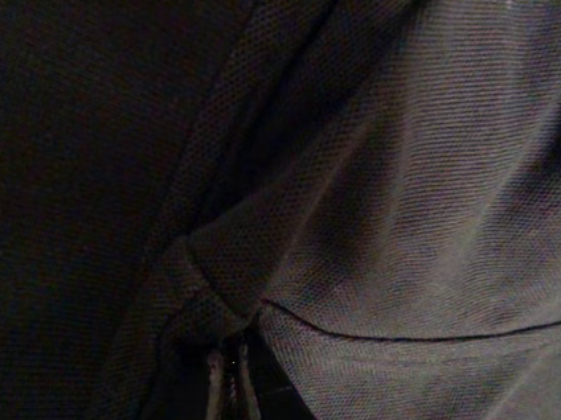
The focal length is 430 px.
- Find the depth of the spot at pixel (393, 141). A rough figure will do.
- 101 mm
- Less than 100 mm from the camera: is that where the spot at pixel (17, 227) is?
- yep
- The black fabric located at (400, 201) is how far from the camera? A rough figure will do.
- 108 mm
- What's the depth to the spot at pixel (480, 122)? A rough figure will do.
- 113 mm
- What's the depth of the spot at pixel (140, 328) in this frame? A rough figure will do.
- 88 mm
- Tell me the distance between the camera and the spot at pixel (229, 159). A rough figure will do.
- 90 mm
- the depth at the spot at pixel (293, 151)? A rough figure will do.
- 93 mm
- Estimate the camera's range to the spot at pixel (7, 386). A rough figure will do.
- 81 mm
